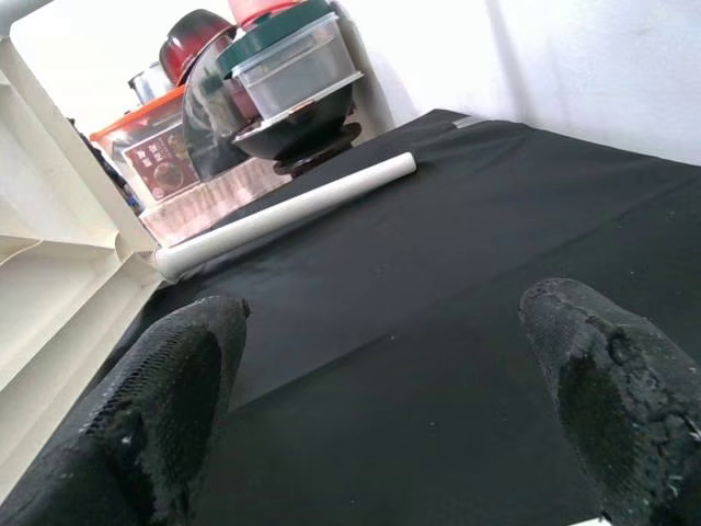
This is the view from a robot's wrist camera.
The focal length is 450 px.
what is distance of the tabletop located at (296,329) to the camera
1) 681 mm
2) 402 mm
2
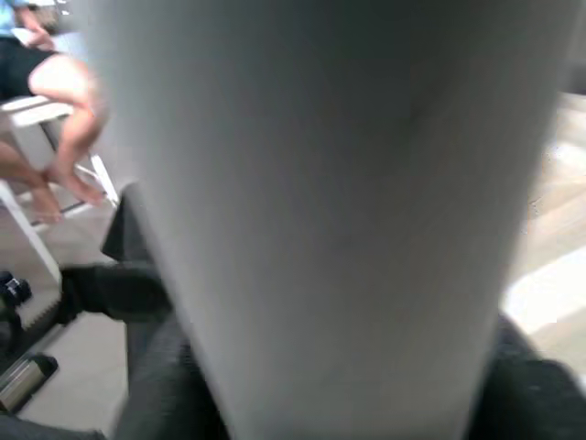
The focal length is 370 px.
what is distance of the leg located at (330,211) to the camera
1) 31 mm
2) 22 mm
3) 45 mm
3
